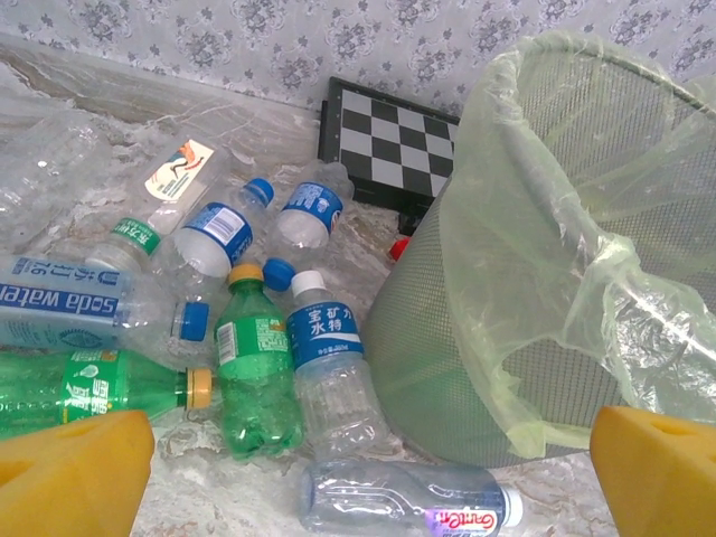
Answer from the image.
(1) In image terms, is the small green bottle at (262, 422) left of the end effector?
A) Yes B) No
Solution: A) Yes
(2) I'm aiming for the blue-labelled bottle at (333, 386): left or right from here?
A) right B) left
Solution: B) left
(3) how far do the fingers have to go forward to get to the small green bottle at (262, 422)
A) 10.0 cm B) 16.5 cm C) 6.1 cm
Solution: B) 16.5 cm
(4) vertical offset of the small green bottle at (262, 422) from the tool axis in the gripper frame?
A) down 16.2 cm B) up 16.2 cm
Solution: A) down 16.2 cm
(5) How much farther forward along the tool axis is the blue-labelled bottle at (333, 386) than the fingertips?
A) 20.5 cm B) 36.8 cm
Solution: A) 20.5 cm
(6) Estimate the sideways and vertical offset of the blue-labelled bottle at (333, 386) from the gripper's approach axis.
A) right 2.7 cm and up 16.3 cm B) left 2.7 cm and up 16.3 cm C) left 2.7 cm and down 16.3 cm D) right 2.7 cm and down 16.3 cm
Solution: C) left 2.7 cm and down 16.3 cm
